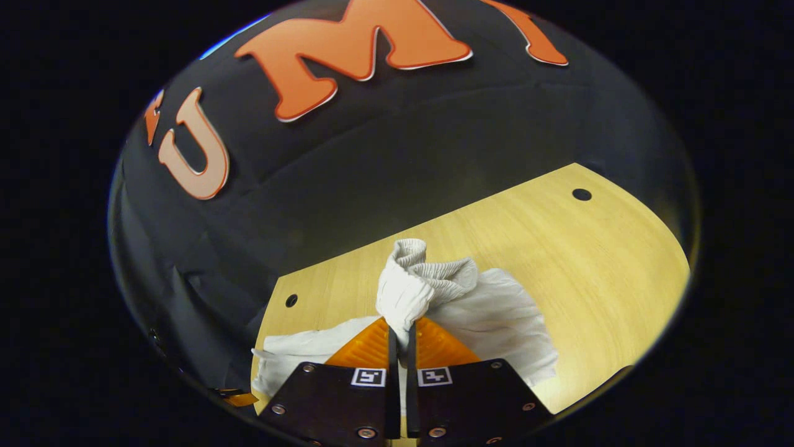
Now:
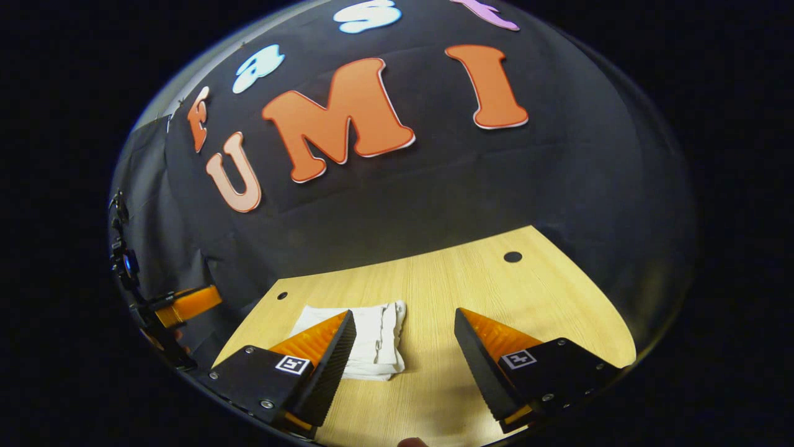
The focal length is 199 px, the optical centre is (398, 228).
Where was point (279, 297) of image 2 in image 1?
[288, 303]
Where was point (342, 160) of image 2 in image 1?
[366, 75]
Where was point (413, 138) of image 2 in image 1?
[470, 53]
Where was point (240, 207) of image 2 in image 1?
[205, 192]
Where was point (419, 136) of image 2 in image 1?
[475, 53]
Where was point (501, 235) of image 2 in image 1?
[551, 174]
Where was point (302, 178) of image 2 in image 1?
[294, 113]
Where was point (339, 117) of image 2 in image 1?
[362, 28]
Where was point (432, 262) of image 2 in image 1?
[496, 214]
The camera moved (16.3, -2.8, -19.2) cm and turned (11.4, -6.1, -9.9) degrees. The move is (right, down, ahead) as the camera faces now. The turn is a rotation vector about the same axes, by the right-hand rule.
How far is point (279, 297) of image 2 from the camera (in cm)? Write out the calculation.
Match in image 1: (288, 303)
Lens distortion: too large to triangulate
Depth by eye ≈ 66.4 cm
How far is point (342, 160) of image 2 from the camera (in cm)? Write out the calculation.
Match in image 1: (366, 75)
Lens distortion: too large to triangulate
Depth by eye ≈ 47.2 cm
